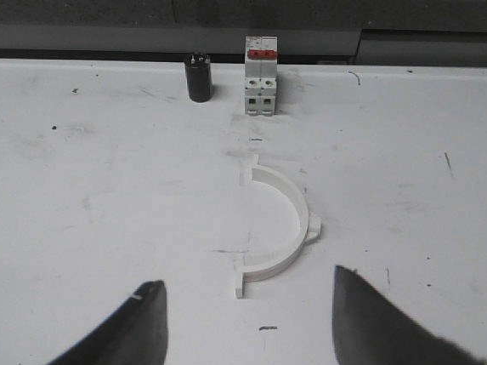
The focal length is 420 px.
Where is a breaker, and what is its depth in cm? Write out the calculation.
Pixel: (261, 48)
Edges: (261, 37), (261, 113)
Size in the image = 113 - 37 = 76 px
Physical size ≈ 8.4 cm
Distance = focal length * physical size / size in the image = 420 * 8.4 / 76 = 46.4 cm
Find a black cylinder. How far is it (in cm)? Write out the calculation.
Pixel: (197, 63)
Edges: (196, 53), (200, 102)
Size in the image = sqrt((200 - 196)^2 + (102 - 53)^2) = 49 px
Physical size ≈ 5.6 cm
Distance = focal length * physical size / size in the image = 420 * 5.6 / 49 = 48.0 cm
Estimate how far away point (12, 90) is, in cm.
52.6
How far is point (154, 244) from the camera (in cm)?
40.0
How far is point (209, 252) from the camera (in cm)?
39.5
